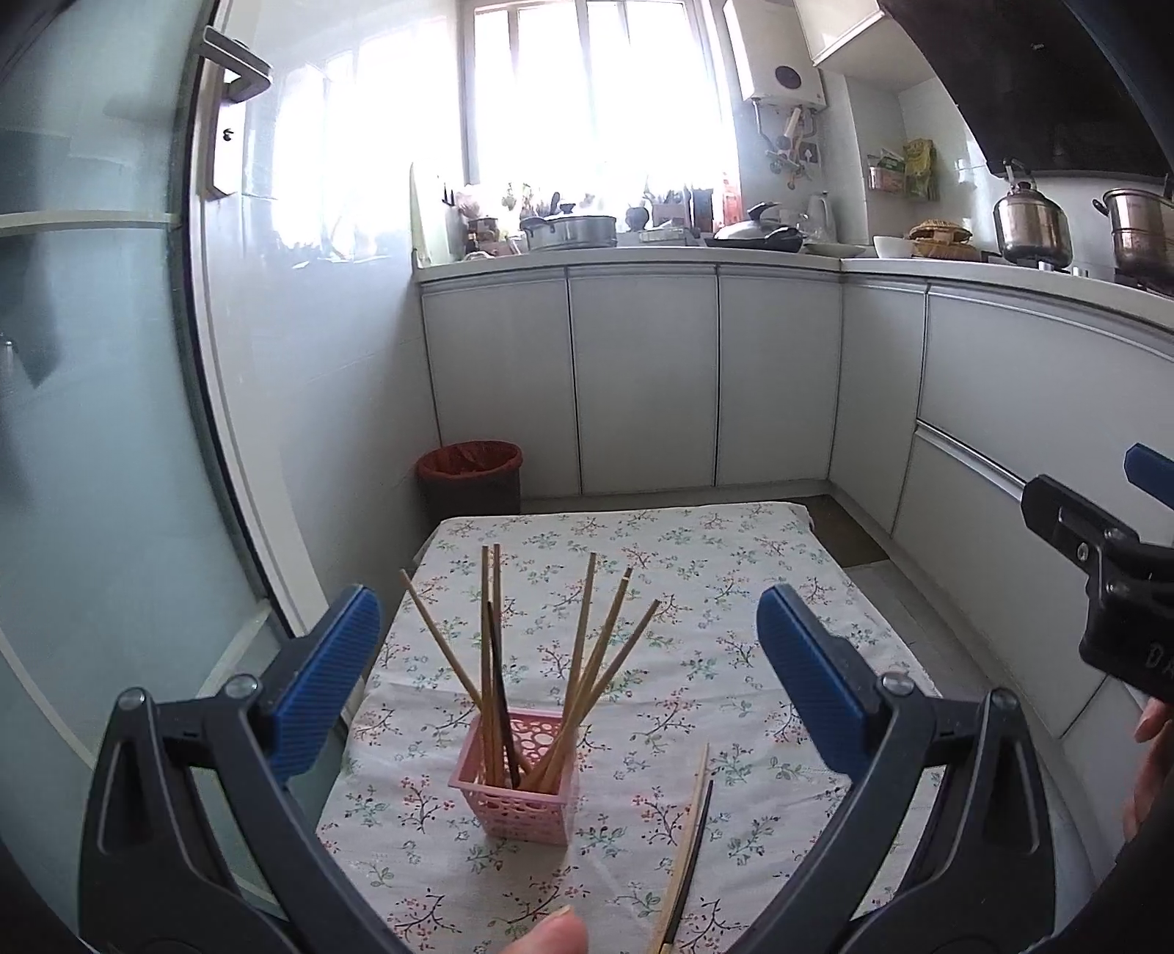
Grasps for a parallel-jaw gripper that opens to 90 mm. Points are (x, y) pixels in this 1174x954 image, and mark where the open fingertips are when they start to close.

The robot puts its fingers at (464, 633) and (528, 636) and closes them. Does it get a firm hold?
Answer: Yes

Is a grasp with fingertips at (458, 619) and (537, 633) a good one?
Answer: Yes

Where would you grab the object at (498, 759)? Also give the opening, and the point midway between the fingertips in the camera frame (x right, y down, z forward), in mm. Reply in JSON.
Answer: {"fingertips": [[471, 627], [522, 642]], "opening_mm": 41, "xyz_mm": [-49, 119, 294]}

